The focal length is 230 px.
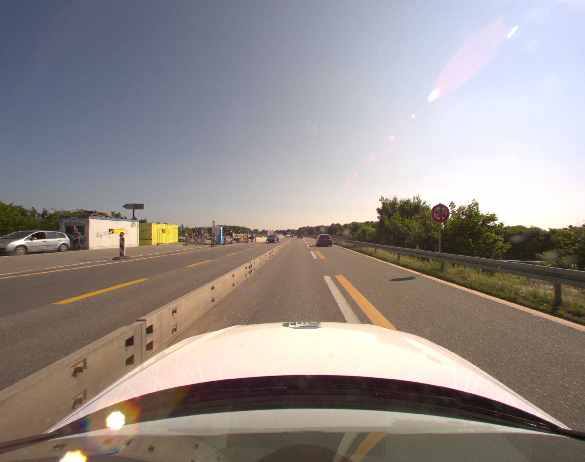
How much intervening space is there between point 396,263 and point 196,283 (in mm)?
9351

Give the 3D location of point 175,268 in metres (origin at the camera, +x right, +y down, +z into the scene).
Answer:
(-5.40, 1.71, 11.02)

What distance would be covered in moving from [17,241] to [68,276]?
11.4 m

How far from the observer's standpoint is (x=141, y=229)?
92.0 ft

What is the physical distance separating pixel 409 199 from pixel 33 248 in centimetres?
3289

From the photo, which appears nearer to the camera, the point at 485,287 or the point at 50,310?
the point at 50,310

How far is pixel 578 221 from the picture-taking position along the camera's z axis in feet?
31.5

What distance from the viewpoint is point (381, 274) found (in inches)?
336

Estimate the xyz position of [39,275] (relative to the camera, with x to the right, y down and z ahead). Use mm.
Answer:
(-8836, 1539, 8430)

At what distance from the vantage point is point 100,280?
7922 mm

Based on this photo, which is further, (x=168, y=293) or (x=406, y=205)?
(x=406, y=205)

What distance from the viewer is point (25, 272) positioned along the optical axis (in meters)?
8.80

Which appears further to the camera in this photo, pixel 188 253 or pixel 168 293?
pixel 188 253

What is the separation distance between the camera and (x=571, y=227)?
384 inches

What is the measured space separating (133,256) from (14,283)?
7.96 metres

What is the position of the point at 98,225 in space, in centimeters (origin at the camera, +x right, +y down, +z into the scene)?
(-1684, -49, 2090)

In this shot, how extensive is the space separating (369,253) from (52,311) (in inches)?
614

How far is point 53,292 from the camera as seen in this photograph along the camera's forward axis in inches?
250

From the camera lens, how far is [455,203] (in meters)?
15.3

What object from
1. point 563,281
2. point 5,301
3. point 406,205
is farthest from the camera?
point 406,205

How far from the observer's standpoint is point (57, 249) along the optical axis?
17342mm

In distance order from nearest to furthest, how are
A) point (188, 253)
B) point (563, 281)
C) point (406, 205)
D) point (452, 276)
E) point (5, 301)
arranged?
1. point (563, 281)
2. point (5, 301)
3. point (452, 276)
4. point (188, 253)
5. point (406, 205)

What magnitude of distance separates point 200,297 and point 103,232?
22825 millimetres
